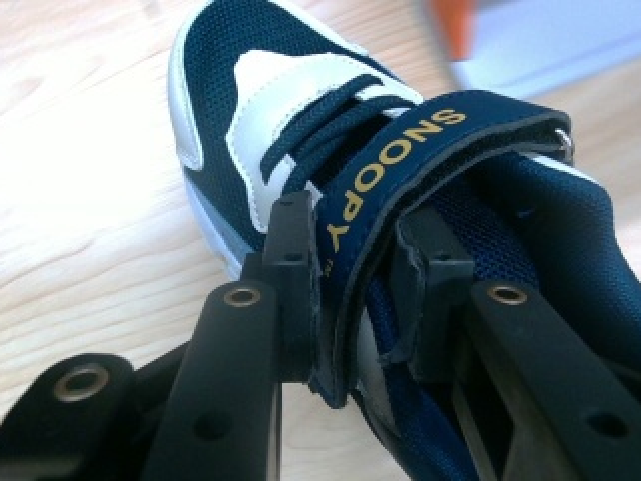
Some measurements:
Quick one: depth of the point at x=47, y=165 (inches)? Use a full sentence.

In camera coordinates, the point at x=47, y=165 has a depth of 9 in.

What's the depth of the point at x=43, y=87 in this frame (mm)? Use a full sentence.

In this image, the depth of the point at x=43, y=87 is roughly 234 mm.

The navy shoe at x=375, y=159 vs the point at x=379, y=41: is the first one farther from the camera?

no

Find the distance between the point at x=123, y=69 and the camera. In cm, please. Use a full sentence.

The distance between the lens and the point at x=123, y=69 is 24 cm.

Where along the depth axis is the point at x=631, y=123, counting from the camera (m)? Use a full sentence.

Relative to the camera, the point at x=631, y=123 sits at a depth of 0.25 m.

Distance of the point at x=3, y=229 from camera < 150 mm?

no

